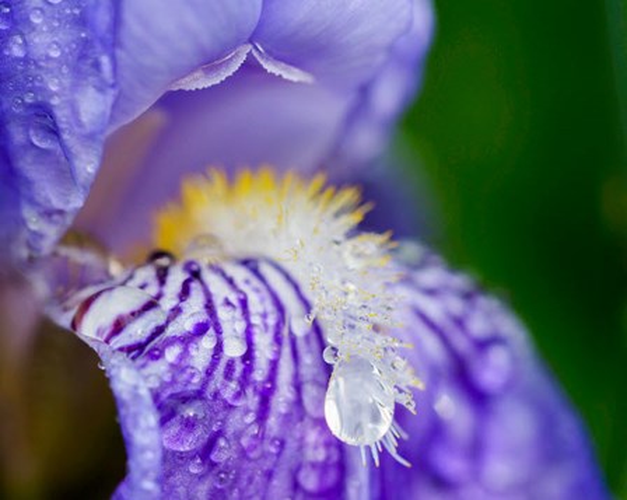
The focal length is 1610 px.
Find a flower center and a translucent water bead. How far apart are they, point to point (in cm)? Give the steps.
Flower center: at (322, 278), depth ≈ 10.6 cm
Translucent water bead: at (358, 402), depth ≈ 10.1 cm
Difference in the image plane ≈ 0.8 cm
Depth difference = 10.6 − 10.1 = 0.5 cm
Total distance = √(difference in the image plane² + depth difference²) = √(0.8² + 0.5²) = 0.9 cm
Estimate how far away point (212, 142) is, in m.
0.130
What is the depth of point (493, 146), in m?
0.148
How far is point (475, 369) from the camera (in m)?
0.121
